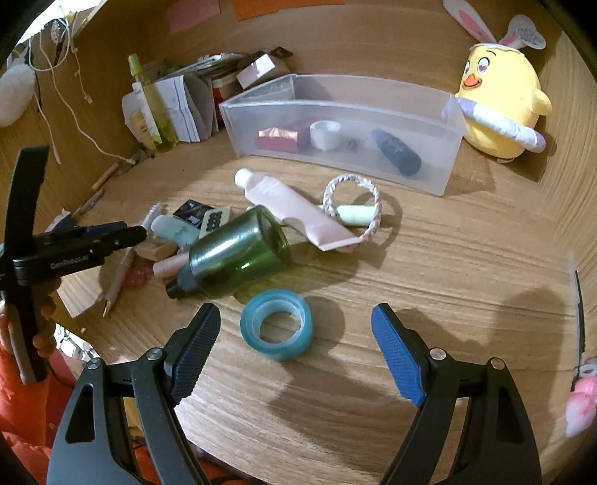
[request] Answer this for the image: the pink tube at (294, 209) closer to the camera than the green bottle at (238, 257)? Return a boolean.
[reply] False
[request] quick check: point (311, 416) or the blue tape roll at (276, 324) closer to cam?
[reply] Point (311, 416)
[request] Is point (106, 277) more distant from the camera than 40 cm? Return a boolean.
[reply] False
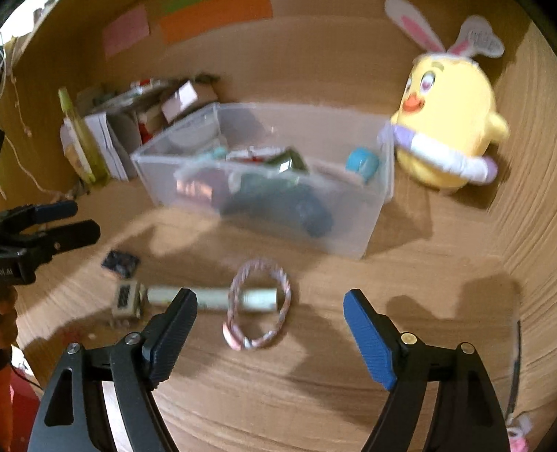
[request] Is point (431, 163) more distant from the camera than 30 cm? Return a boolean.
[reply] False
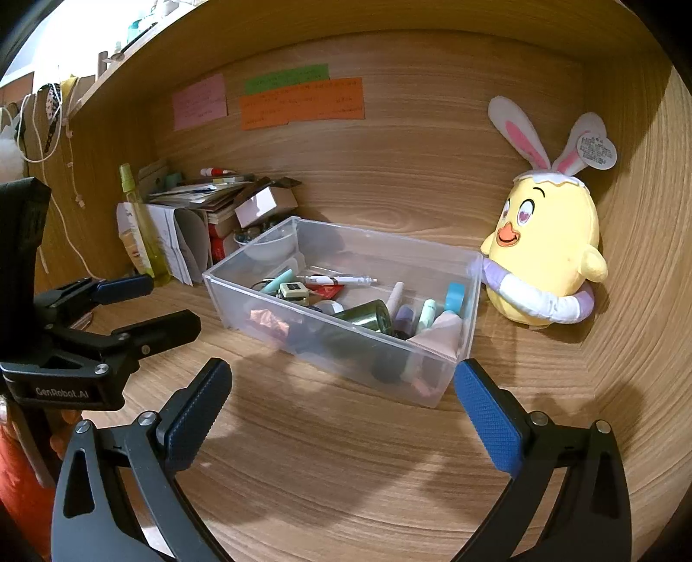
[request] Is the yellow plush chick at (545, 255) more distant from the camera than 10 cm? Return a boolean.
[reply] True
